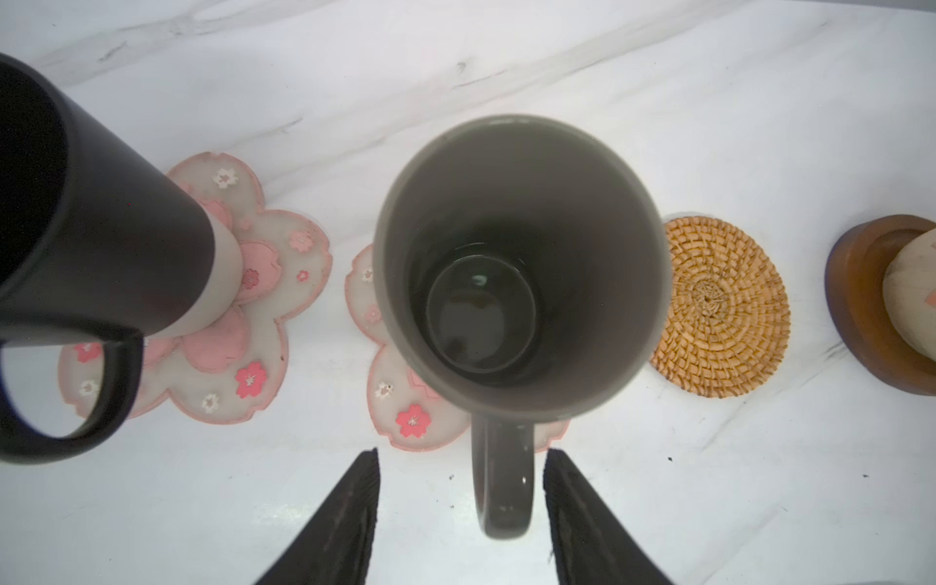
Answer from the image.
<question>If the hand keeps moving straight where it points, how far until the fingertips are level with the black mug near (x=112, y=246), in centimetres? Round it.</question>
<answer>About 5 cm.</answer>
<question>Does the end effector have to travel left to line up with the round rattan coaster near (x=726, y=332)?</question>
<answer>no</answer>
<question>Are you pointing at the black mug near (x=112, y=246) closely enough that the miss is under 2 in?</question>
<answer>no</answer>
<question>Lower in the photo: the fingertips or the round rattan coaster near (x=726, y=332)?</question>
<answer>In the photo, the fingertips appear lower than the round rattan coaster near (x=726, y=332).</answer>
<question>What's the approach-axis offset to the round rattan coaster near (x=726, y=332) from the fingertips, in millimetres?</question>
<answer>Estimated 102 mm.</answer>
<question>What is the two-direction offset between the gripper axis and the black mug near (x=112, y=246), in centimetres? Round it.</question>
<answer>Go 12 cm left and 5 cm up.</answer>
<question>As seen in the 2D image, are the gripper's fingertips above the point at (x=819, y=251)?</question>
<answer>No.</answer>
